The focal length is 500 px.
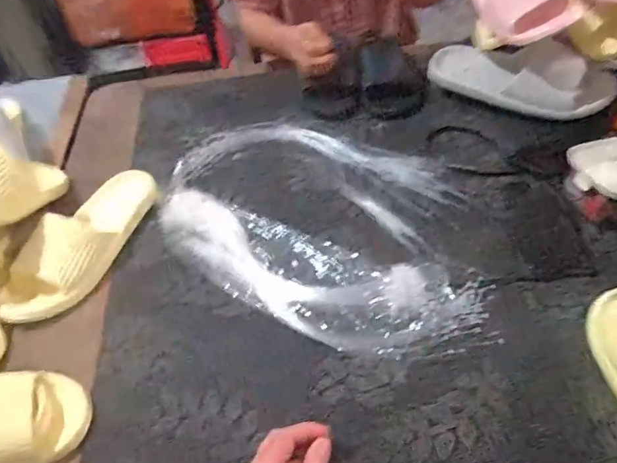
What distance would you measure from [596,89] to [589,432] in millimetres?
556

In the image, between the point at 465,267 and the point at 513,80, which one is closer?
the point at 465,267

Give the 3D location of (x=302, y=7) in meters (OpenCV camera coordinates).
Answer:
(-0.014, -0.495, 1.096)

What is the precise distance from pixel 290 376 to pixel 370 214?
261 millimetres

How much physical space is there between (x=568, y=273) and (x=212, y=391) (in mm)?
445

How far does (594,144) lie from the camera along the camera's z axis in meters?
0.67

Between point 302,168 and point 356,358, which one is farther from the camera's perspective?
point 302,168

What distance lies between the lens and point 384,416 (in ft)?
1.68

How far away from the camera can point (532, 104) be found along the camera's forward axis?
2.651ft

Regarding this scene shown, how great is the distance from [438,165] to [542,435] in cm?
40.5

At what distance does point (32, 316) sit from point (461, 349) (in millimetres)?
514

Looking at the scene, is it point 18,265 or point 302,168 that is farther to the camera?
point 302,168

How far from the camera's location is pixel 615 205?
661mm

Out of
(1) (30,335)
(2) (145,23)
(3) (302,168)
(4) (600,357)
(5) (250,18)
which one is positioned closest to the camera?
(4) (600,357)

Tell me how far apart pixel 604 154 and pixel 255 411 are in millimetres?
555

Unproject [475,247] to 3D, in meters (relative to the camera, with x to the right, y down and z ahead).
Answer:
(0.221, 0.021, 0.661)

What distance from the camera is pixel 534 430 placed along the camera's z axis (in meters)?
0.49

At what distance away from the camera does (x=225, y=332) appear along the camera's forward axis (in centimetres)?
58.3

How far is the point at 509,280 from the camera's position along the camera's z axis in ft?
2.02

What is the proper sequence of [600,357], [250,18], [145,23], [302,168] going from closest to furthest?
[600,357]
[302,168]
[250,18]
[145,23]

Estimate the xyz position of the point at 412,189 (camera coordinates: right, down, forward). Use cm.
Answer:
(15.4, -6.2, 73.8)

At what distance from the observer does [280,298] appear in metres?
0.61

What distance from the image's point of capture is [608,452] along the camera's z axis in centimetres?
47.1
